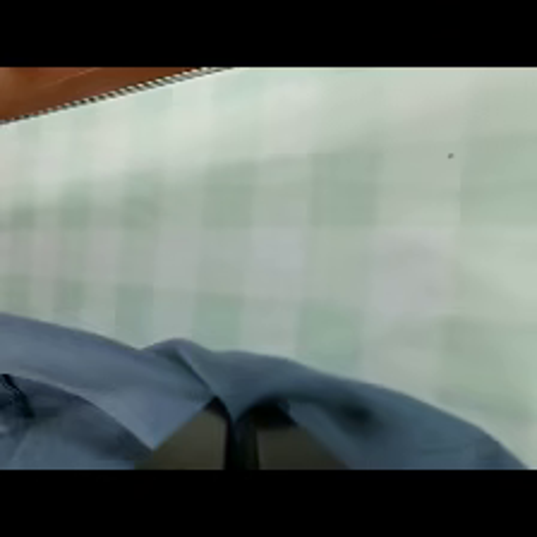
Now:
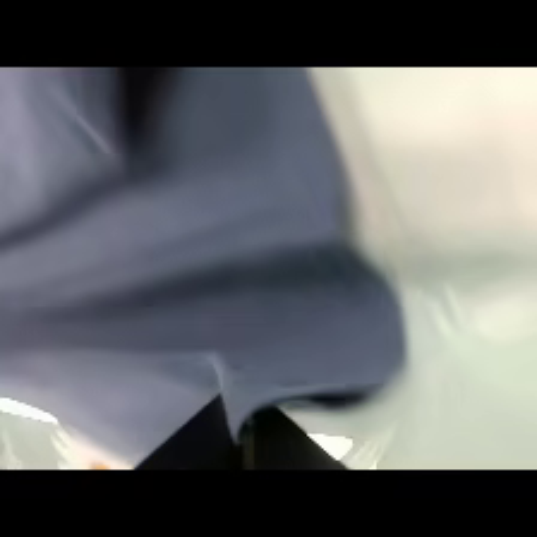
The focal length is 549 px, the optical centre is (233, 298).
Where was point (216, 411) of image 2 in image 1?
on the gripper
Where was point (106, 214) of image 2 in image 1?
out of view
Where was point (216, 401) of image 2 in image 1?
on the gripper
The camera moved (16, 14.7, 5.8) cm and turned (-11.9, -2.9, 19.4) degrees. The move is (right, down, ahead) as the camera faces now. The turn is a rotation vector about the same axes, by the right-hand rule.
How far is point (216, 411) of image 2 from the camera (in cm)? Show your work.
In image 1: it moves with the camera, so can't triangulate
Depth by eye ≈ 17.2 cm
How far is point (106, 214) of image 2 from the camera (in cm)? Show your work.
In image 1: out of view, so can't triangulate
Depth by eye ≈ 27.7 cm
